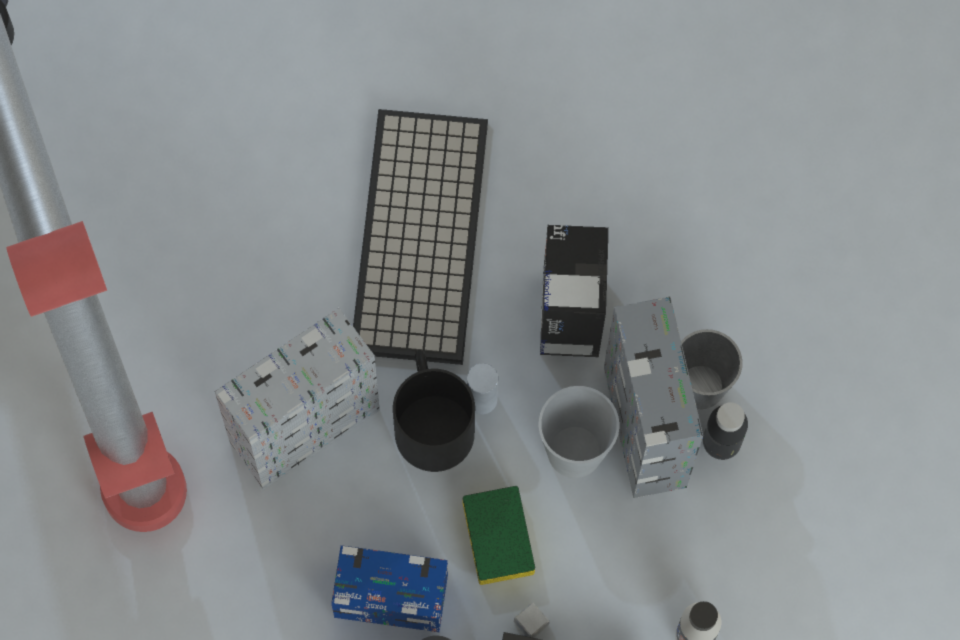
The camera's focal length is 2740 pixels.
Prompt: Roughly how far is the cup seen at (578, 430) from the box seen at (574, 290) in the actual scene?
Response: 0.6 ft

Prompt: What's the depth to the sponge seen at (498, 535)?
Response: 10.0 ft

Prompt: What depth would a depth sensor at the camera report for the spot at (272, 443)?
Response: 9.7 ft

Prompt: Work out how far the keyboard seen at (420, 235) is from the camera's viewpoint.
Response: 10.4 ft

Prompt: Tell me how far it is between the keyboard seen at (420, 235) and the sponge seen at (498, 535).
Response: 1.2 ft

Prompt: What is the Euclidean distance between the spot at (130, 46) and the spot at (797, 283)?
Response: 2.8 ft

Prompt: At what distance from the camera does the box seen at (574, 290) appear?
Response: 9.8 ft

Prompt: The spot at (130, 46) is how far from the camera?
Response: 10.7 ft

